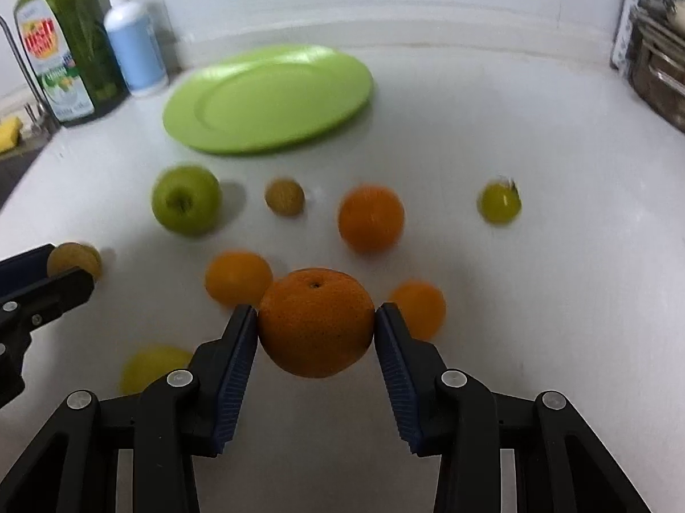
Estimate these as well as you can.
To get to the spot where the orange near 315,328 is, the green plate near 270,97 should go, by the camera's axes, 4.7 cm to the right, 16.3 cm down and 25.3 cm back.
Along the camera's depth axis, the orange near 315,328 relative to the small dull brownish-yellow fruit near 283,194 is closer.
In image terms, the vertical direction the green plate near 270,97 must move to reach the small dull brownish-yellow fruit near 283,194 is down.
